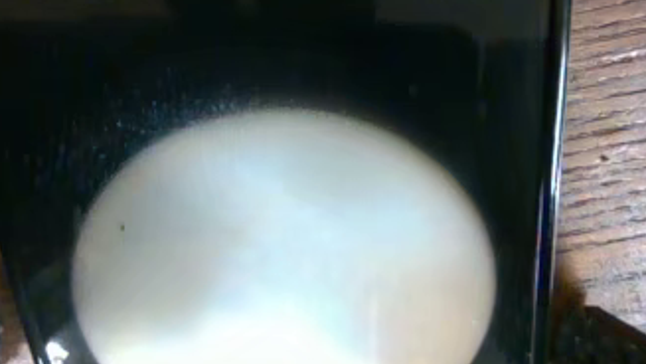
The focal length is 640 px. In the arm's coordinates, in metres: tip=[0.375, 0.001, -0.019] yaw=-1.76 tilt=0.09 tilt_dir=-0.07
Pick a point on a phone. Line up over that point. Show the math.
Phone: pixel (263, 103)
Spot straight below the gripper: (276, 334)
Gap right in the picture ≈ -0.001 m
Gap up in the picture ≈ 0.039 m
Picture right, in the arm's axes = (cos(yaw), sin(yaw)) = (cos(-1.76), sin(-1.76)) = (-0.188, -0.982)
Picture up, in the arm's axes = (-sin(yaw), cos(yaw)) = (0.982, -0.188)
Move = gap right × picture right + gap up × picture up = -0.001 × (-0.188, -0.982) + 0.039 × (0.982, -0.188) = (0.038, -0.006) m
New position = tip + move = (0.375, 0.001) + (0.038, -0.006) = (0.413, -0.005) m
Distance to move = √(0.038² + (-0.006)²) = 0.038 m
Already lined up (within 0.02 m)? 0.038 ≥ 0.02, so no
